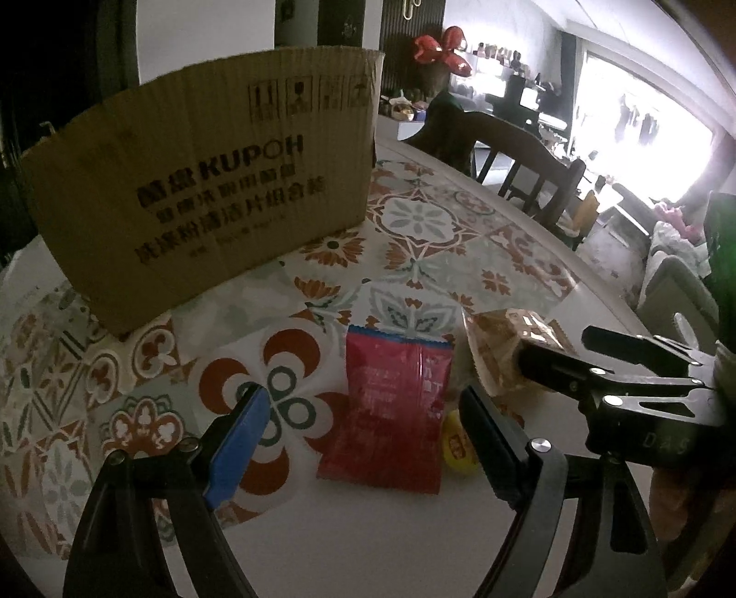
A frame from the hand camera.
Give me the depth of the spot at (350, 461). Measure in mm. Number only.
110
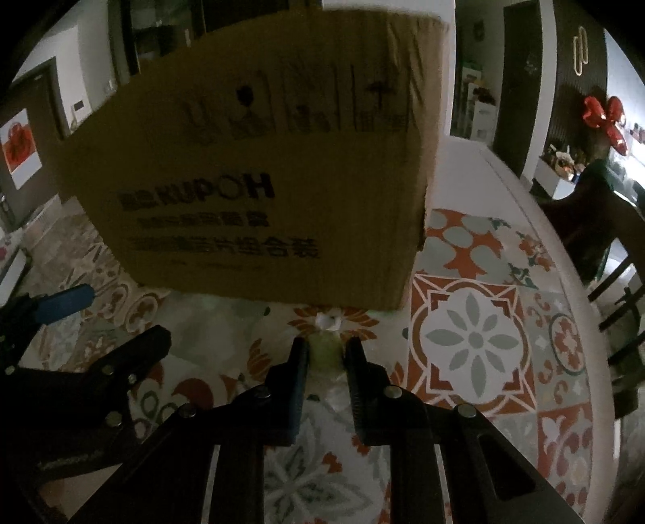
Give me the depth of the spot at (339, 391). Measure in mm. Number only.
119
